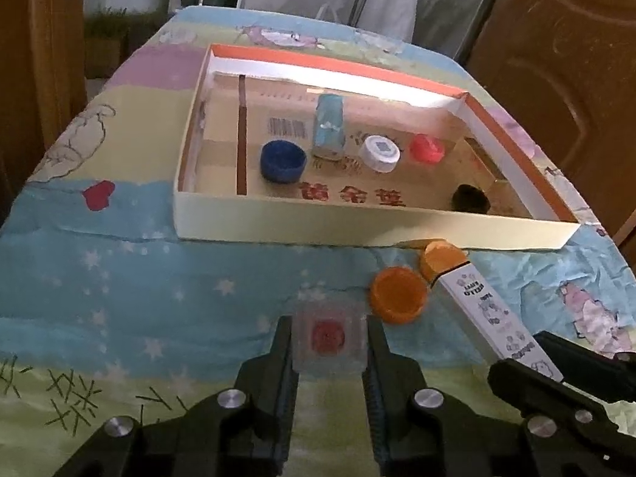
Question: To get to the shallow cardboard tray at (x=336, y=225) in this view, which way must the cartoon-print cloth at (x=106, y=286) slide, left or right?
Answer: right

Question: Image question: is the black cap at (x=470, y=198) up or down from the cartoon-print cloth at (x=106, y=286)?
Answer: up

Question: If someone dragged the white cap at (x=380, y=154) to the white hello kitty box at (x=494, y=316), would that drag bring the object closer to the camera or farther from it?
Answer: closer

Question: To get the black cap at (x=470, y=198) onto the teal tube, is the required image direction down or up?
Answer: up

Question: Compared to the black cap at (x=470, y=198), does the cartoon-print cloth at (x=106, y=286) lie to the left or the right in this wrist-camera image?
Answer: left

